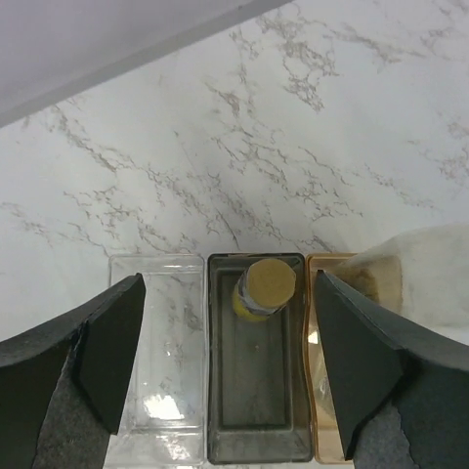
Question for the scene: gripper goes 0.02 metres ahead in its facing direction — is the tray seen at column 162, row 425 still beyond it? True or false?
false
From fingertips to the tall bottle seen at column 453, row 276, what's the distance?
approximately 106 millimetres
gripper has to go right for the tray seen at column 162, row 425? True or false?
false
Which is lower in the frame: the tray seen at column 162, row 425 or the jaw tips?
the tray seen at column 162, row 425
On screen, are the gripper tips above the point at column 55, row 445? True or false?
true
